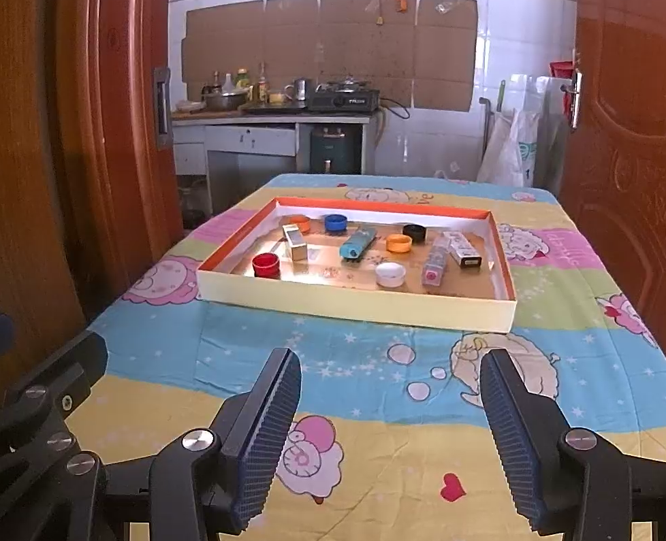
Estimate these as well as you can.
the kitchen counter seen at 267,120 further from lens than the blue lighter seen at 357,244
yes
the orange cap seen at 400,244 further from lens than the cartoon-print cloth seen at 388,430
yes
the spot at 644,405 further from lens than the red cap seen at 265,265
no
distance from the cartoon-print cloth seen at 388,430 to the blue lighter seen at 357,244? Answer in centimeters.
About 26 centimeters, straight-line.
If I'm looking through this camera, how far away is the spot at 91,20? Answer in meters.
Depth: 0.32 meters.
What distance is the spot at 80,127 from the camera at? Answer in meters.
I'd say 0.37 meters.
